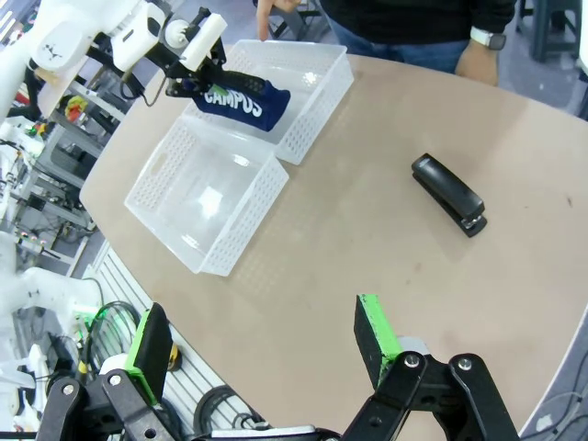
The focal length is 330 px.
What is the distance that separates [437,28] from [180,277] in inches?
25.12

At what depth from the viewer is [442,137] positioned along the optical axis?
1.437 feet

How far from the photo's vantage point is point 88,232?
8.169 feet

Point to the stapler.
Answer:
(447, 194)

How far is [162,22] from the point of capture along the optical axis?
0.345 meters

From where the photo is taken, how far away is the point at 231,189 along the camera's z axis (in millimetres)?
585

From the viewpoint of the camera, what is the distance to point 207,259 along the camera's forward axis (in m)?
0.462

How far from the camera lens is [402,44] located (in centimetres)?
54.6

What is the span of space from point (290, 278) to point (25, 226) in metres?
3.493

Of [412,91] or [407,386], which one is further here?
[412,91]

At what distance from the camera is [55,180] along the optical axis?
215.4 centimetres

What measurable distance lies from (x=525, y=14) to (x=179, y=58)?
185.8cm

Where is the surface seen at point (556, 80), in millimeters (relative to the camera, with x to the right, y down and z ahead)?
(1317, -740, 1184)

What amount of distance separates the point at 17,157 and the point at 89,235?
108.4cm

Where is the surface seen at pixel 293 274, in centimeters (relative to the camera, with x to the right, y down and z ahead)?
(-0.1, 6.6, 47.2)

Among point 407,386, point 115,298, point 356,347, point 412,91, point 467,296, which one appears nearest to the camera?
point 407,386

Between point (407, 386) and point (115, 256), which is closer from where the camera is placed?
point (407, 386)

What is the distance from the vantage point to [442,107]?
17.85 inches
